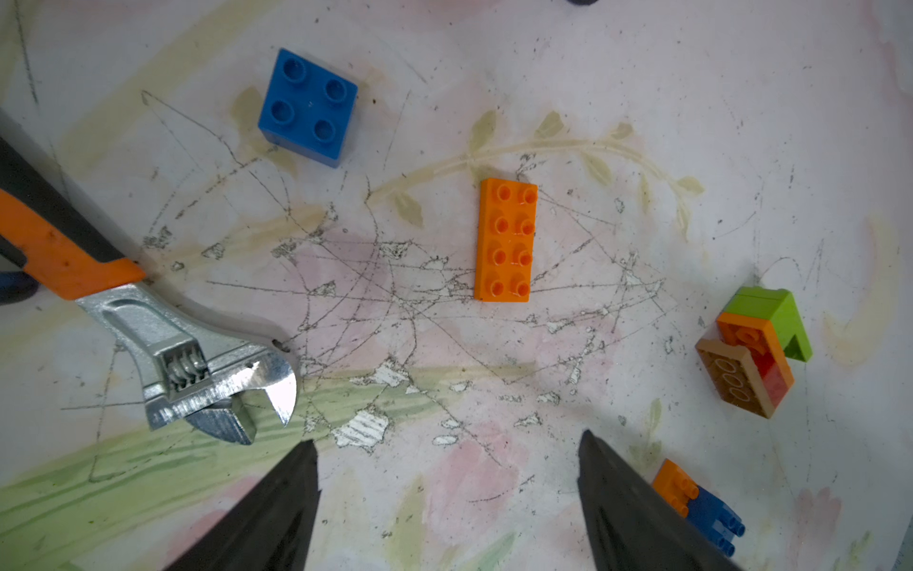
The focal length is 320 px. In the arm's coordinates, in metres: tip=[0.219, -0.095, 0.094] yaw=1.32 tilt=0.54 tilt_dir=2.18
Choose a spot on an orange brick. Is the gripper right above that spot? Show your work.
Orange brick: at (509, 199)
Spot straight below the gripper: (394, 366)
Offset right in the picture ≈ 0.059 m
Offset up in the picture ≈ 0.083 m
Picture right, in the arm's axes = (cos(yaw), sin(yaw)) = (cos(1.32), sin(1.32)) = (0.248, 0.969)
Picture up, in the arm's axes = (-sin(yaw), cos(yaw)) = (-0.969, 0.248)
Move = offset right × picture right + offset up × picture up = 0.059 × (0.248, 0.969) + 0.083 × (-0.969, 0.248) = (-0.066, 0.078) m
Goal = tip + move = (0.219, -0.095) + (-0.066, 0.078) = (0.153, -0.017) m
Length of the move = √((-0.066)² + 0.078²) = 0.102 m
Lined up (within 0.02 m)? 0.102 ≥ 0.02, so no
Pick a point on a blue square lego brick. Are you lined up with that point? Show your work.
Blue square lego brick: at (309, 103)
Spot straight below the gripper: (394, 366)
Offset right in the picture ≈ -0.038 m
Offset up in the picture ≈ 0.114 m
Picture right, in the arm's axes = (cos(yaw), sin(yaw)) = (cos(1.32), sin(1.32)) = (0.248, 0.969)
Picture up, in the arm's axes = (-sin(yaw), cos(yaw)) = (-0.969, 0.248)
Move = offset right × picture right + offset up × picture up = -0.038 × (0.248, 0.969) + 0.114 × (-0.969, 0.248) = (-0.120, -0.009) m
Goal = tip + move = (0.219, -0.095) + (-0.120, -0.009) = (0.099, -0.104) m
Length of the move = √((-0.120)² + (-0.009)²) = 0.120 m
Lined up (within 0.02 m)? 0.120 ≥ 0.02, so no
